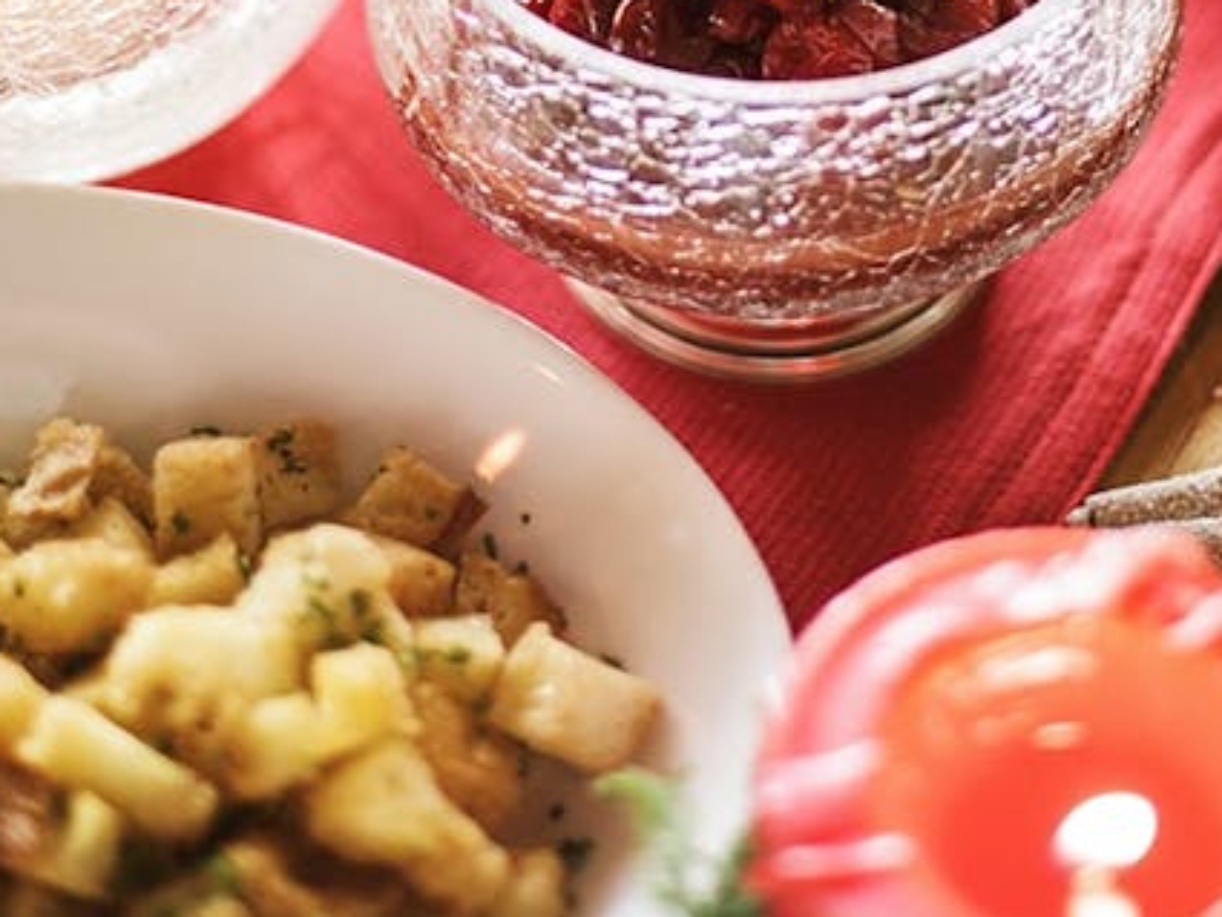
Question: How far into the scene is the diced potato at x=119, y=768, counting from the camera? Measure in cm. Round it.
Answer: Maybe 55 cm.

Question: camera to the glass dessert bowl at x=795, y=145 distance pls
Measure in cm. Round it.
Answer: Maybe 60 cm.

